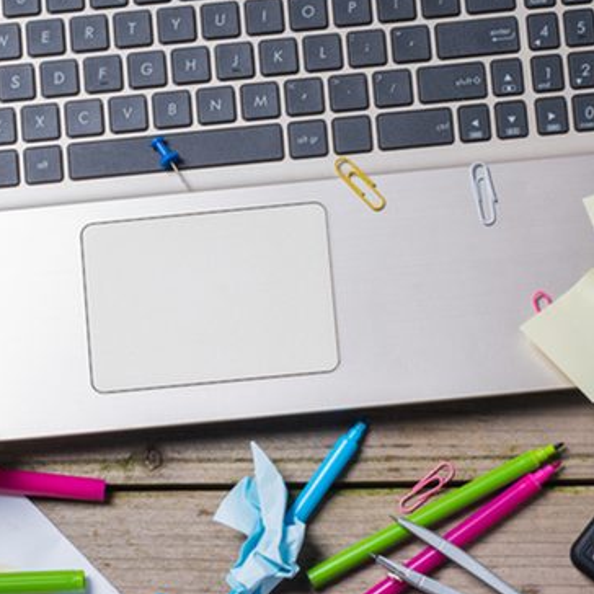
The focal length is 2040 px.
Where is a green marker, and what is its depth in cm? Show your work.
Pixel: (431, 514)
Edge pixels: (310, 580), (562, 443)
Apparent span = sqrt((562 - 310)**2 + (580 - 443)**2) = 287 px
True span ~ 12.5 cm
Depth = focal length * true span / apparent span = 2040 * 12.5 / 287 = 88.9 cm
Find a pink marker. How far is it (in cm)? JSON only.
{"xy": [438, 558], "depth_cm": 89.2}
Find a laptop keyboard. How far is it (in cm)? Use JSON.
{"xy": [268, 46], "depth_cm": 87.6}
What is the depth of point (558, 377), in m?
0.869
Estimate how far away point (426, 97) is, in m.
0.871
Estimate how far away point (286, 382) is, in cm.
86.9
